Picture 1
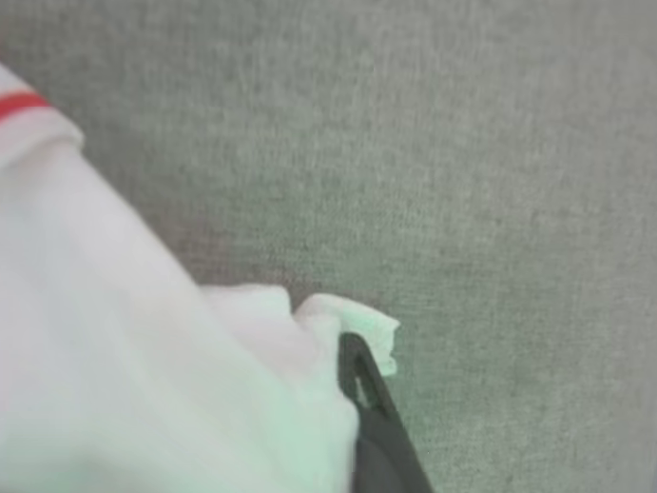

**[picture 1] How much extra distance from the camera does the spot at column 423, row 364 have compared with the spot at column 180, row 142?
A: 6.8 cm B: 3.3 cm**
B

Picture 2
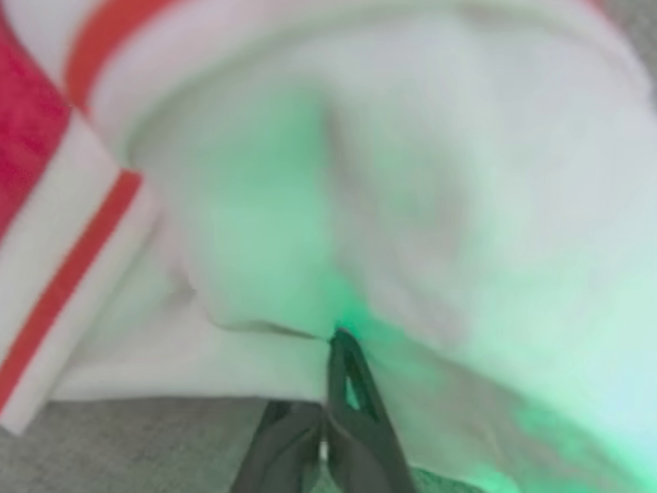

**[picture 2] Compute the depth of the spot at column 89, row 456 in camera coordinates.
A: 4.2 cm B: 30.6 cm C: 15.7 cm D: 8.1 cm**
D

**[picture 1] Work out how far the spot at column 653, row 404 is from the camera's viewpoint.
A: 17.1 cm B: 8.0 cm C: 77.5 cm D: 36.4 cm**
A

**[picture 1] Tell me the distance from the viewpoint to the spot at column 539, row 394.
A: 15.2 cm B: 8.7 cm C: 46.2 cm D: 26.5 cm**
A

